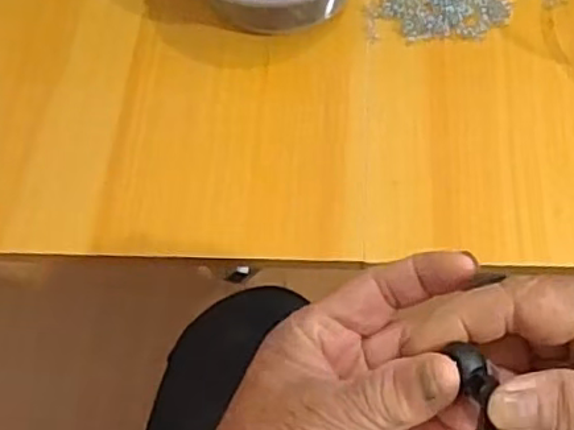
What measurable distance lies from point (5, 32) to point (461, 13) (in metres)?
0.328

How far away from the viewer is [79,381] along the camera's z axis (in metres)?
0.969

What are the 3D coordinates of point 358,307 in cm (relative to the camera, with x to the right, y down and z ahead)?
(3.0, 3.8, 30.4)

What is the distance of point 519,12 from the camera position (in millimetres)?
510

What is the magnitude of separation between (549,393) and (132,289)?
2.641 ft

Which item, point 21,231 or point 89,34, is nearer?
point 21,231

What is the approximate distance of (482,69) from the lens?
493 millimetres

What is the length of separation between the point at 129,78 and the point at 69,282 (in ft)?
1.709

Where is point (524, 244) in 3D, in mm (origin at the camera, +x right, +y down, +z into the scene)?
(143, 18, 434)

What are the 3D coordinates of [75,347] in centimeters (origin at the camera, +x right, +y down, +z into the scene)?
(-27.0, 16.9, 97.5)

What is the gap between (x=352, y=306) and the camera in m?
0.304

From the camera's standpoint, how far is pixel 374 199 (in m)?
0.459

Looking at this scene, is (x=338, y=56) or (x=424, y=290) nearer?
(x=424, y=290)

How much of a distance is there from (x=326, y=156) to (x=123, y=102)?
0.151 meters

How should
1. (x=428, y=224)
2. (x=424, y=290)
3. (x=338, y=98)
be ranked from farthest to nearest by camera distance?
(x=338, y=98) → (x=428, y=224) → (x=424, y=290)

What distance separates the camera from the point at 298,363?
0.945 ft

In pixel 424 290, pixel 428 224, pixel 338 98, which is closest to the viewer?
pixel 424 290

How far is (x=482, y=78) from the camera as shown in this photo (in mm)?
490

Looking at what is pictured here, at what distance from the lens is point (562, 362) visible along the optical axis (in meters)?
0.272

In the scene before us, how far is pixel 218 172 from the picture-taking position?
1.581 ft

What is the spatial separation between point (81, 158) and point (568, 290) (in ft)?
1.149

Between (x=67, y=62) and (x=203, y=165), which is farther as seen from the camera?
(x=67, y=62)

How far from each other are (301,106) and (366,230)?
0.102m
